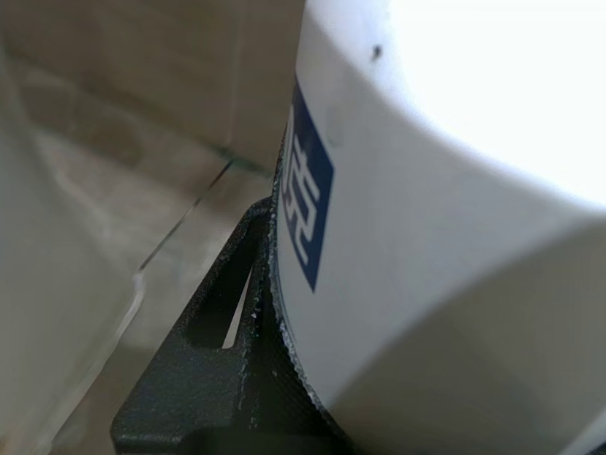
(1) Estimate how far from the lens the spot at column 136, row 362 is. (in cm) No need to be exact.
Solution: 32 centimeters.
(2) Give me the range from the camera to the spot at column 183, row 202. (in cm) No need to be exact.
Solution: 42 centimeters.
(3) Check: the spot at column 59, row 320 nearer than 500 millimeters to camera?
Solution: Yes.
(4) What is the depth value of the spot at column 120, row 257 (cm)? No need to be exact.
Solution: 37 centimeters.
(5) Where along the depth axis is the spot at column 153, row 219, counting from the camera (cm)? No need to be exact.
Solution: 40 centimeters.
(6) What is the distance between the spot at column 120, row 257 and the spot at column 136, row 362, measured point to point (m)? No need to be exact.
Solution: 0.09 meters.
